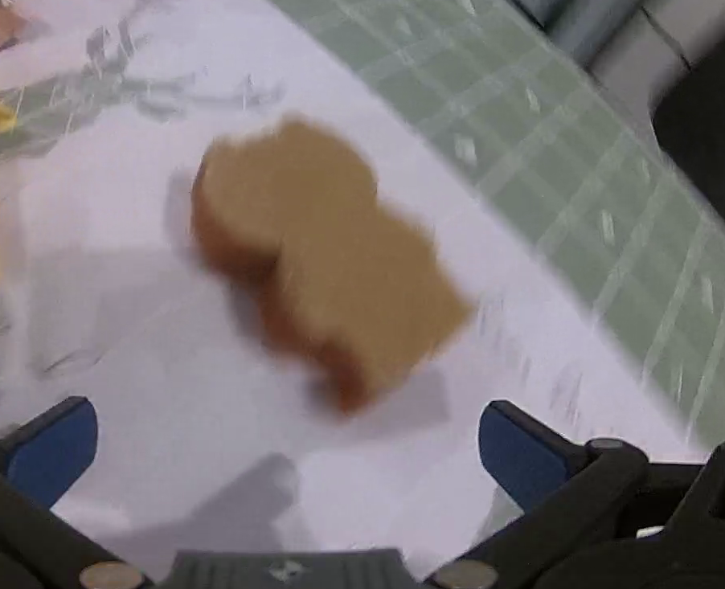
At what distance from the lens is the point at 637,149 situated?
42.1 cm

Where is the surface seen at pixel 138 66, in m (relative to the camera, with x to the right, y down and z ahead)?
(-0.109, -0.112, 0.268)

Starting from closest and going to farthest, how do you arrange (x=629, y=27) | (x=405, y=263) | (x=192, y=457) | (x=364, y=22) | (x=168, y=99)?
1. (x=192, y=457)
2. (x=405, y=263)
3. (x=168, y=99)
4. (x=364, y=22)
5. (x=629, y=27)

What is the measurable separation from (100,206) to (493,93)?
262 mm

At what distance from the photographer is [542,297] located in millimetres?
303

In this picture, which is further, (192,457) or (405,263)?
(405,263)

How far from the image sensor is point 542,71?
41.7 cm

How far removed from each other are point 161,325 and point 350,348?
2.78 inches

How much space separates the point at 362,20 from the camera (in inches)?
14.09

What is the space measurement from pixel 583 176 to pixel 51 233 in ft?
1.03

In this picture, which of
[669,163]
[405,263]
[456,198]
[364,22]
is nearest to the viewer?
[405,263]

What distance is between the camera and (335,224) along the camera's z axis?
0.23 m

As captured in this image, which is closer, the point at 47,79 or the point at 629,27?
the point at 47,79

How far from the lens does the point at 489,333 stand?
277 millimetres

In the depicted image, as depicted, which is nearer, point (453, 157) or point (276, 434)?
point (276, 434)

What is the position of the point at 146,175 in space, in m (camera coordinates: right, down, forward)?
(-0.091, -0.050, 0.241)

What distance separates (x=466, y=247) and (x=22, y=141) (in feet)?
0.70

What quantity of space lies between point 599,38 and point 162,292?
176.9 centimetres

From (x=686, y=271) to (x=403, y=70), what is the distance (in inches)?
9.30

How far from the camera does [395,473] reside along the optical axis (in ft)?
0.74

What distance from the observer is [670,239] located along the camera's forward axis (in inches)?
15.15

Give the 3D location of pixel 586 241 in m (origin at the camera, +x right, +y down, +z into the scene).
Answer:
(0.134, -0.030, 0.342)

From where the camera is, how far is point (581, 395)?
0.28 meters
